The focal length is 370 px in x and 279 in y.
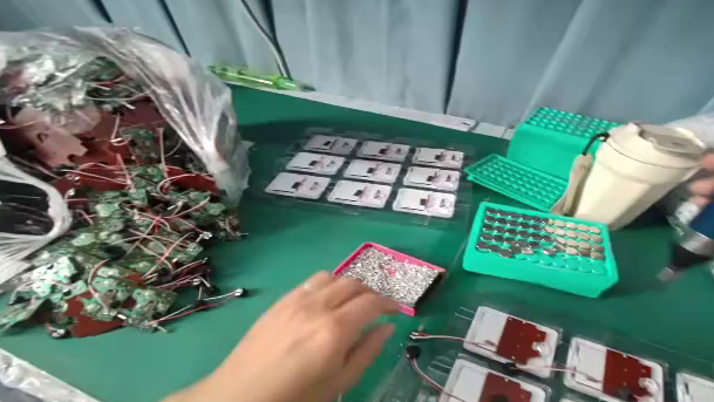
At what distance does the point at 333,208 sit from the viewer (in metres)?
0.436

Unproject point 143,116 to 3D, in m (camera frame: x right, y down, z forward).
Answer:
(-0.202, -0.107, 0.385)

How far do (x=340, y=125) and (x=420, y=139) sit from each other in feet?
0.438

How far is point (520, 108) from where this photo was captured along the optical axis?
0.603 metres

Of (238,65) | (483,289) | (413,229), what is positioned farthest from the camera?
(238,65)

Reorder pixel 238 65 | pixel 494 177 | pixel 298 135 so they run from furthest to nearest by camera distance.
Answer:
1. pixel 238 65
2. pixel 298 135
3. pixel 494 177

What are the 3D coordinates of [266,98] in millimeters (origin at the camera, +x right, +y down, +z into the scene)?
(-158, -241, 696)

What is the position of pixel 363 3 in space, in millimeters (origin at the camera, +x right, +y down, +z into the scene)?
(14, -393, 581)

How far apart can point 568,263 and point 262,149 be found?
1.452 ft

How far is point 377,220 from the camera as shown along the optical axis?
1.382 ft

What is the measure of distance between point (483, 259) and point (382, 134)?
33.7 centimetres

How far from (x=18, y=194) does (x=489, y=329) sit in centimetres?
45.8

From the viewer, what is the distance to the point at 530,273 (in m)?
0.320

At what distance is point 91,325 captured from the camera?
1.082 feet

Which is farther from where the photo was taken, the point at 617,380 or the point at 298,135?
the point at 298,135

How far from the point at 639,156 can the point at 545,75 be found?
0.304 meters

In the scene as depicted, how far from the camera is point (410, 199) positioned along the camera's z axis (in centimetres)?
44.7

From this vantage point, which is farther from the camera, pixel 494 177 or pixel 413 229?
pixel 494 177

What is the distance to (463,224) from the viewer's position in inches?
16.24

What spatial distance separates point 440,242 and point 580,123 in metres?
0.301

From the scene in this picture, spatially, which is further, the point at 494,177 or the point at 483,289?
the point at 494,177

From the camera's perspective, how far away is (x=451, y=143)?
1.857 feet

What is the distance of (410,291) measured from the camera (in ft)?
1.105
